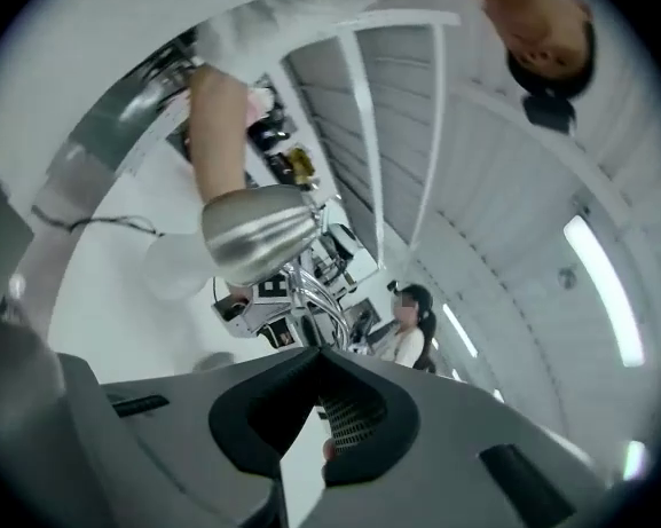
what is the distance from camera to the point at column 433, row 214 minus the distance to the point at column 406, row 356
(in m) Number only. 1.89
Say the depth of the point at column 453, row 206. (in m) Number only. 2.10
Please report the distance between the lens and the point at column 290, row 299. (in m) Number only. 0.18
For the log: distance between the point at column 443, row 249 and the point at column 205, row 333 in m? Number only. 3.52
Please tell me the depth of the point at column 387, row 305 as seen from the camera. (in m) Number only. 4.92
